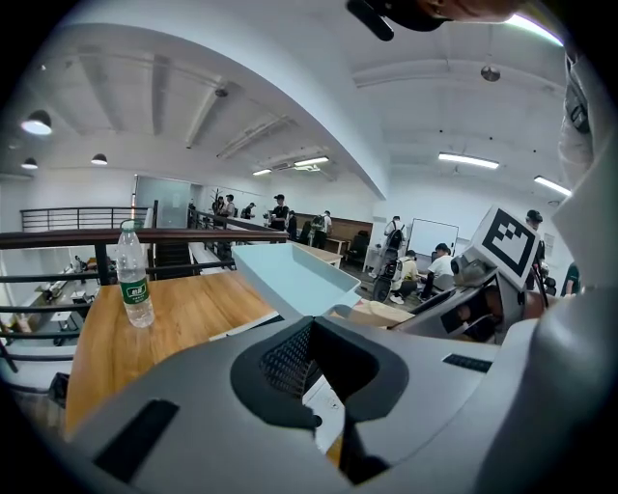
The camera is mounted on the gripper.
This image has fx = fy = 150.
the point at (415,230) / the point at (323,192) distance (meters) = 3.35
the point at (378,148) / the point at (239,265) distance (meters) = 3.54
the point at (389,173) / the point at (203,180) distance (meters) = 6.58
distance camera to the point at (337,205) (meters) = 4.91
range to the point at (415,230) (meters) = 3.35
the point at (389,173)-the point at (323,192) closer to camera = point at (389,173)
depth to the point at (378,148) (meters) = 2.60
